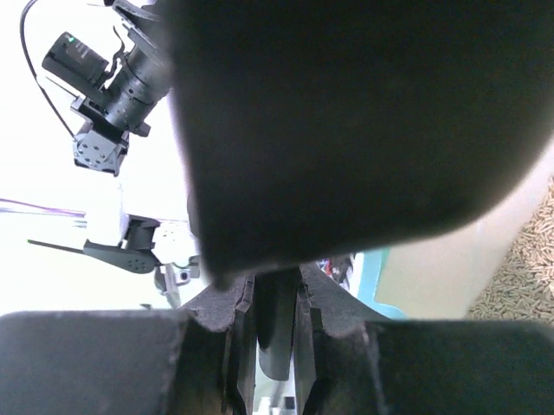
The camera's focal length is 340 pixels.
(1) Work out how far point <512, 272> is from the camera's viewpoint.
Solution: 22.2 centimetres
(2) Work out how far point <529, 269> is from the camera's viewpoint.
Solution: 20.9 centimetres
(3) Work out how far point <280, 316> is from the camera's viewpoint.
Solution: 10.0 centimetres
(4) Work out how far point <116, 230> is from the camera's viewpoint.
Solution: 56.7 centimetres
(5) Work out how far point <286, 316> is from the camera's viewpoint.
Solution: 10.1 centimetres
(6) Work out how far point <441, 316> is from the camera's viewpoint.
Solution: 29.1 centimetres
